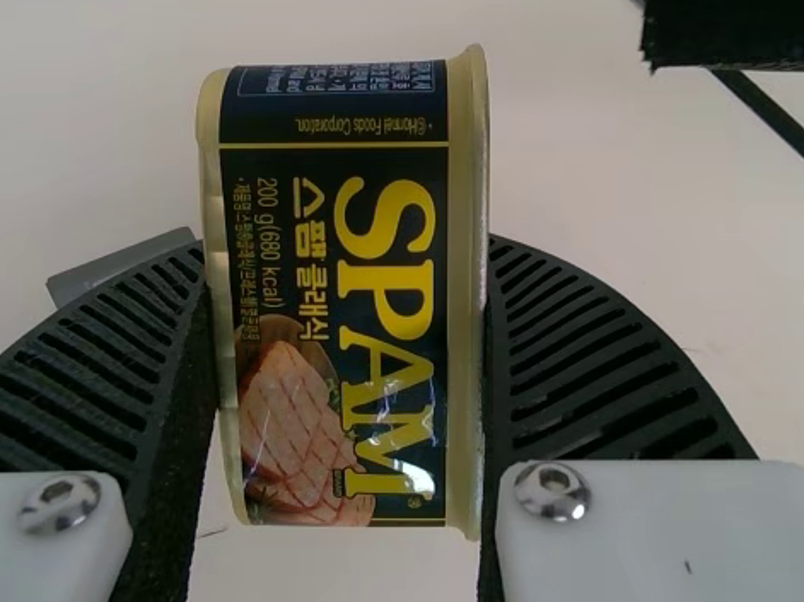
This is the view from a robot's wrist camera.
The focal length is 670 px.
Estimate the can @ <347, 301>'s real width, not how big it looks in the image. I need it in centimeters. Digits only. 4.5
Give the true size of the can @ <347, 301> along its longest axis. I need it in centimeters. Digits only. 8.1
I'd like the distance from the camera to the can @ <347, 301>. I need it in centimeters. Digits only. 11.1
